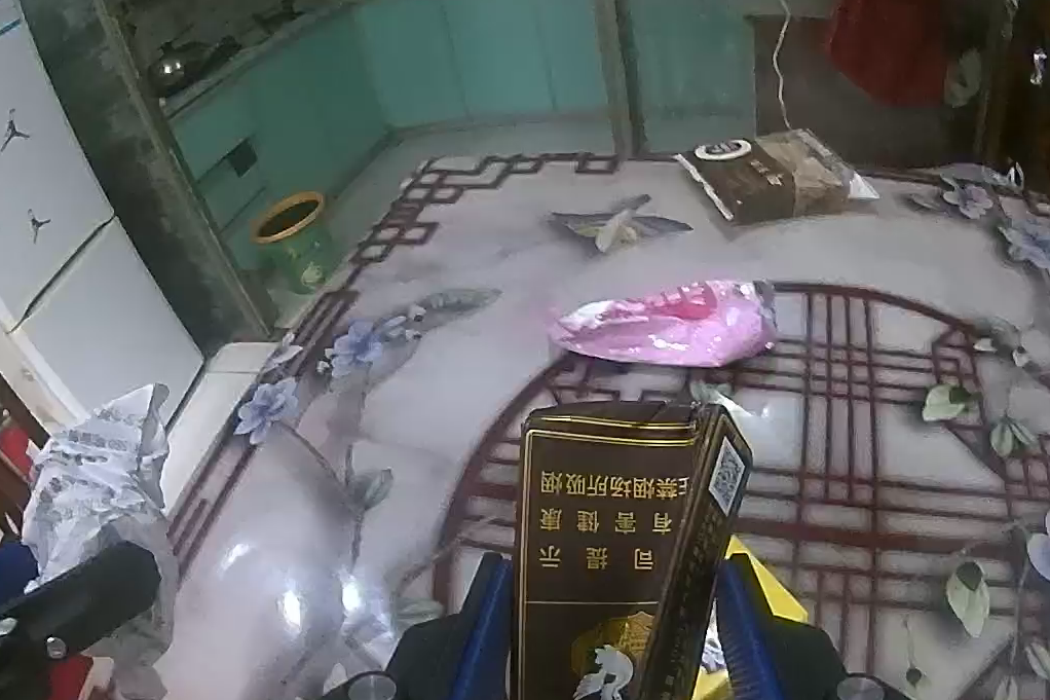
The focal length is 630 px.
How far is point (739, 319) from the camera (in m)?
0.392
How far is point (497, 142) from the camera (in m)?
2.435
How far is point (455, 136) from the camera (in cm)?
255.9
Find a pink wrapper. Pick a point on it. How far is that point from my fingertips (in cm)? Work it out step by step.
Where the fingertips would meet: at (618, 592), depth: about 12.9 cm
Pink wrapper: at (700, 322), depth: about 41.0 cm
Forward = object depth - fingertip depth = 41.0 - 12.9 = 28.1 cm
Right of the fingertips: about 5.6 cm
Down from the fingertips: about -9.9 cm
Distance = sqrt(forward^2 + right^2 + down^2) = sqrt(28.1^2 + 5.6^2 + (-9.9)^2) = 30.3 cm
